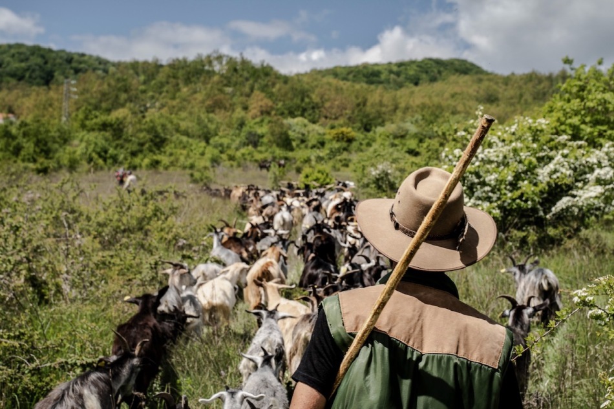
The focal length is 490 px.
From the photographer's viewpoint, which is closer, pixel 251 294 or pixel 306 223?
pixel 251 294

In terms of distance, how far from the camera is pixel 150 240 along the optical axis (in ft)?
29.0

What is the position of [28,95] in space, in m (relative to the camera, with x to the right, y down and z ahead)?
(-42.87, -16.79, 74.88)

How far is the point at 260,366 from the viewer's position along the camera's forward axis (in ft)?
12.0

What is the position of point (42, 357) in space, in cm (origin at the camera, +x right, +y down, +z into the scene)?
(-238, 138, 439)

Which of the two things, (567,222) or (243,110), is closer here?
(567,222)

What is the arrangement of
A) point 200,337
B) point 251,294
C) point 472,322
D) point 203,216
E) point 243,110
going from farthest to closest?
1. point 243,110
2. point 203,216
3. point 251,294
4. point 200,337
5. point 472,322

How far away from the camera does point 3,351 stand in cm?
429

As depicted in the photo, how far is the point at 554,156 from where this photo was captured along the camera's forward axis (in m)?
9.22

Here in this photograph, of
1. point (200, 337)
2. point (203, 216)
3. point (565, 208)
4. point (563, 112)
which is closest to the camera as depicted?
point (200, 337)

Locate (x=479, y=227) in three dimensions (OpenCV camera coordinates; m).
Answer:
(0.67, 0.09, 1.88)

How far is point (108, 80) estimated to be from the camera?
2579 inches

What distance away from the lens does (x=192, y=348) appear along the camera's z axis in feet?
16.3

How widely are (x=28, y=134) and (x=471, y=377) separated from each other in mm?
32645

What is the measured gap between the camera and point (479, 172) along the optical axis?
9172 mm

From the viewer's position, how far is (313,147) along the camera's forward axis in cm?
4762

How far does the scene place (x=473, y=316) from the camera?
171 cm

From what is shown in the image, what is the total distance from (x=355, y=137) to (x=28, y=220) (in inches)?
1773

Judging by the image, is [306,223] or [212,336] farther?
[306,223]

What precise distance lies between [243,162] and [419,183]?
34187 mm

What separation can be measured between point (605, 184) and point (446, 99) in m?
66.8

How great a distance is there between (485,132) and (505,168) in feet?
26.3

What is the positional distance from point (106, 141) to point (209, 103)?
3008 cm
